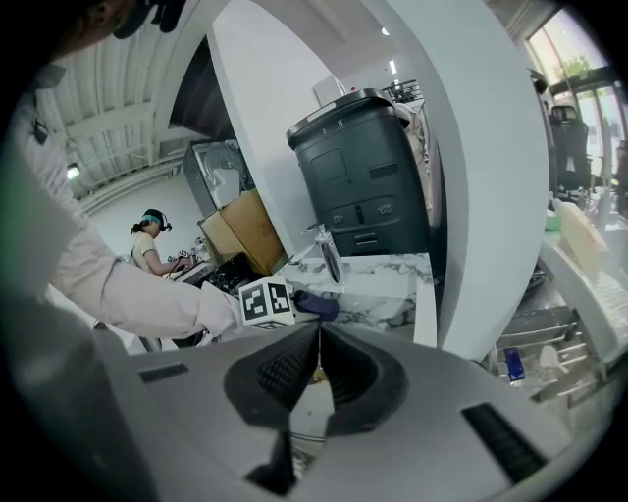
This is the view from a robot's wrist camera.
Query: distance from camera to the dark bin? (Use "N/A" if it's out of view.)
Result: ~581 millimeters
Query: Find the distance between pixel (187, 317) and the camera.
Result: ~203 millimeters
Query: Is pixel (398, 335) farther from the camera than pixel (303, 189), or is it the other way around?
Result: pixel (303, 189)
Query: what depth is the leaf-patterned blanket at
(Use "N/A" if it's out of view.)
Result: N/A
